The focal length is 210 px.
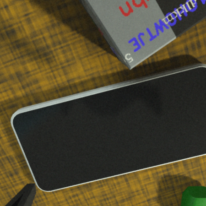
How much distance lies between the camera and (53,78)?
0.146 meters

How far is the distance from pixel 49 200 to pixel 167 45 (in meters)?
0.151

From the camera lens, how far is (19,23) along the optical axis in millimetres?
136

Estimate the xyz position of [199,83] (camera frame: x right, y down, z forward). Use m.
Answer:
(0.065, -0.013, 0.142)

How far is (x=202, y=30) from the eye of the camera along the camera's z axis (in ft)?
0.460

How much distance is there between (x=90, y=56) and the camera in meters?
0.143

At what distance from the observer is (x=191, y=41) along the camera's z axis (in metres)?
0.142

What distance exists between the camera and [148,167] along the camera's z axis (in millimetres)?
159

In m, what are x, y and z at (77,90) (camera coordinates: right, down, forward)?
(-0.018, -0.009, 0.149)

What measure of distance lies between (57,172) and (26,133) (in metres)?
0.038

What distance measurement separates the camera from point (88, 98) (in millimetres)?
142

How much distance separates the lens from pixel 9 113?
15.2 centimetres

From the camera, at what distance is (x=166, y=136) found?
15.2cm

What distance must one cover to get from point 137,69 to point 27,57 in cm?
7.4

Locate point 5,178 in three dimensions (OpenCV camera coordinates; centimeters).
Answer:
(-7.8, 6.0, 16.7)
